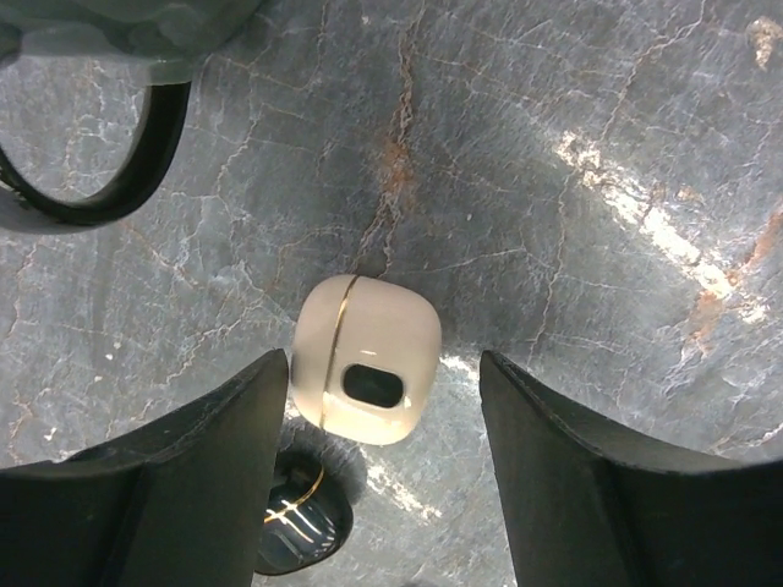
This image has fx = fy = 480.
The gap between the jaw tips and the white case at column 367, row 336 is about 0.6 in.
